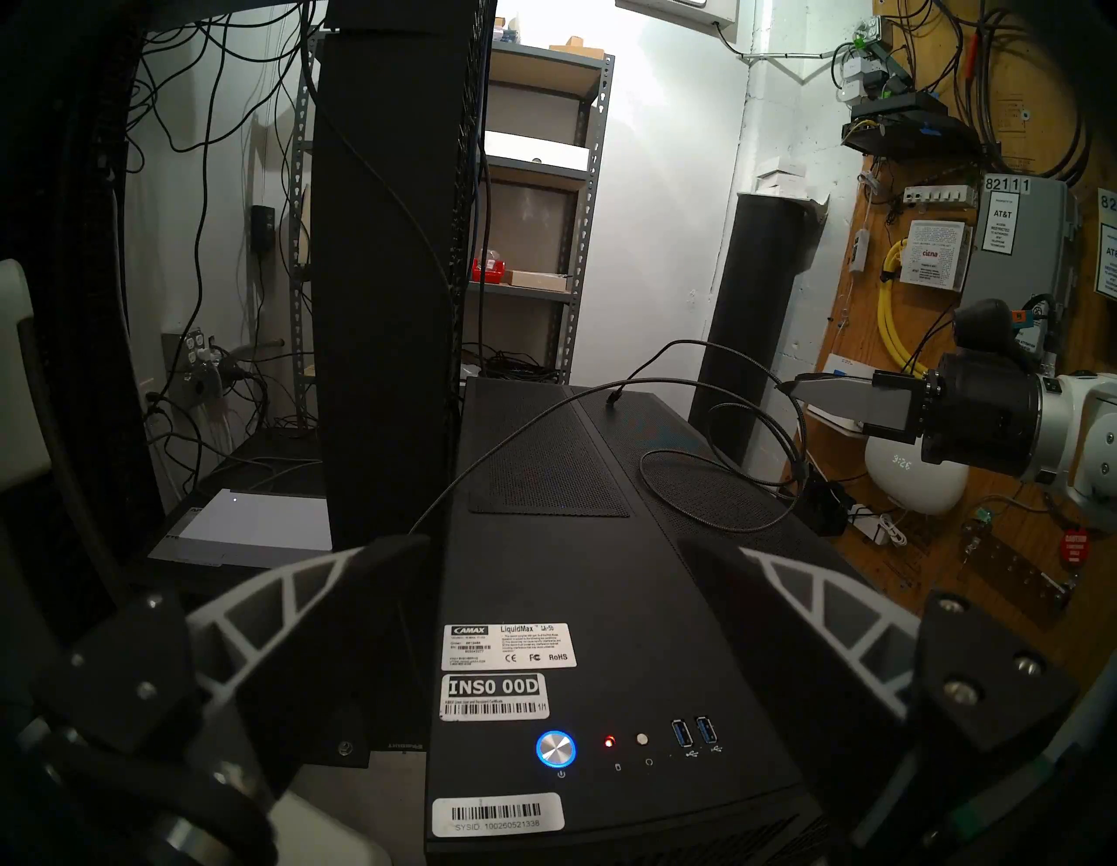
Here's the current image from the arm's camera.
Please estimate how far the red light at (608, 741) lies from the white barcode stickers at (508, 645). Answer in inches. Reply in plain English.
My estimate is 2.8 in.

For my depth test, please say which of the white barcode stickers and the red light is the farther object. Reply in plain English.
The more distant is the white barcode stickers.

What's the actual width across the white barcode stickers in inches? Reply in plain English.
1.0 in wide.

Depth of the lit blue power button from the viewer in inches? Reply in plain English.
Roughly 6.8 in from the viewpoint.

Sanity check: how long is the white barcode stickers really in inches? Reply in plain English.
Around 2.7 in long.

